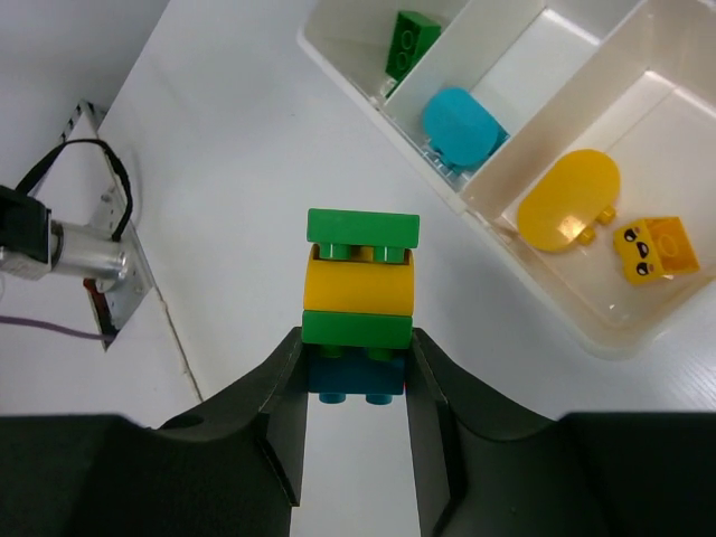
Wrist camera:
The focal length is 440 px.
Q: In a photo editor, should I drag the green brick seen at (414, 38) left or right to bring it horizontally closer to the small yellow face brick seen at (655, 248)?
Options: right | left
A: right
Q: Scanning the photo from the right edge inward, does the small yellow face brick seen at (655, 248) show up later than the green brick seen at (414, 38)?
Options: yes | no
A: no
